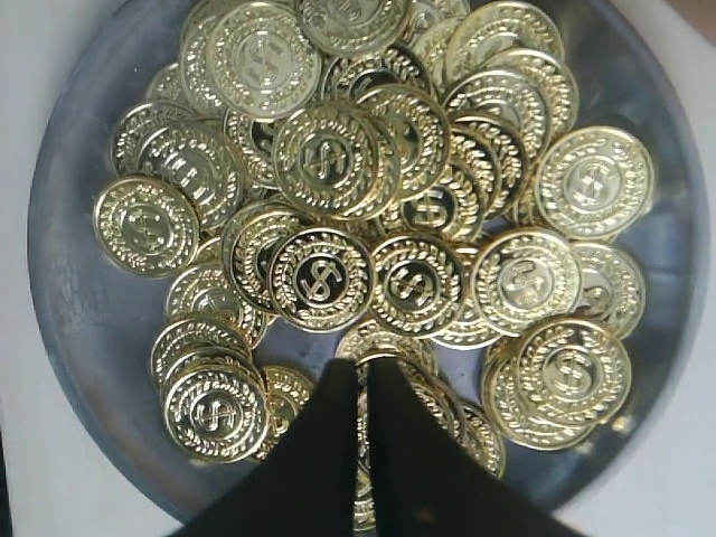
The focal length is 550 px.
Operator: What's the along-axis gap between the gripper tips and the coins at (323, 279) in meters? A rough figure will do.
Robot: Around 0.05 meters
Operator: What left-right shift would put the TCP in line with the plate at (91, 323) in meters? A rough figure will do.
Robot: 0.08 meters to the left
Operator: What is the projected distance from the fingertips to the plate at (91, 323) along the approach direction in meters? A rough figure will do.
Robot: Around 0.05 meters
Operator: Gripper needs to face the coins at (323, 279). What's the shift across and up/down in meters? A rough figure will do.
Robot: 0.01 meters to the left and 0.01 meters up
